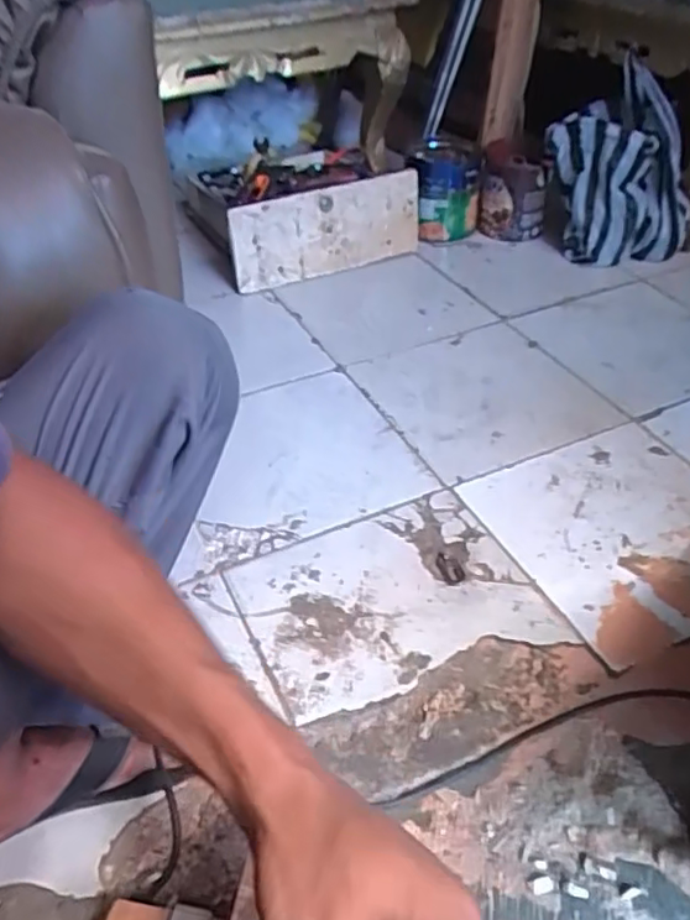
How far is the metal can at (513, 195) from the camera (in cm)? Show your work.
Edge pixels: (521, 137), (510, 242)
Physical size ≈ 20.4 cm
Size in pixels = √((521 - 510)² + (242 - 137)²) = 106 px
Focal length ≈ 730 px
Depth = focal length · physical size / size in pixels = 730 · 20.4 / 106 = 140.5 cm
